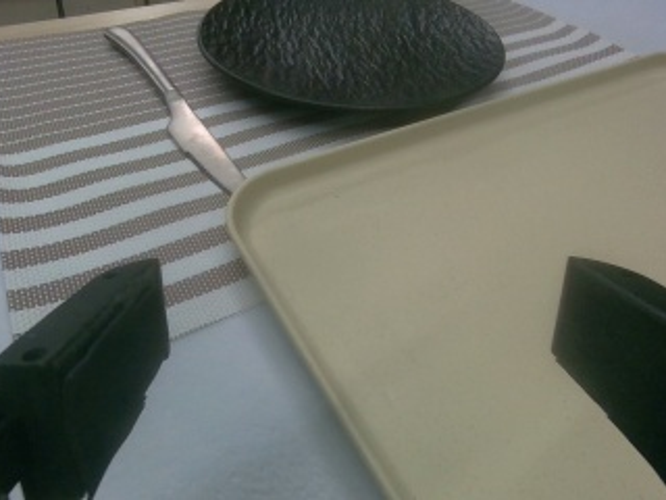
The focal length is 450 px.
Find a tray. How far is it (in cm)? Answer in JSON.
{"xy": [502, 209], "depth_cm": 22.6}
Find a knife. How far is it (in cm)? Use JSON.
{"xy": [190, 126], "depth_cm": 26.0}
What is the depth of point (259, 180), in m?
0.211
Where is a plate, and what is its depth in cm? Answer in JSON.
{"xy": [348, 46], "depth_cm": 32.7}
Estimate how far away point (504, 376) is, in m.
0.166
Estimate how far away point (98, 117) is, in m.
0.266
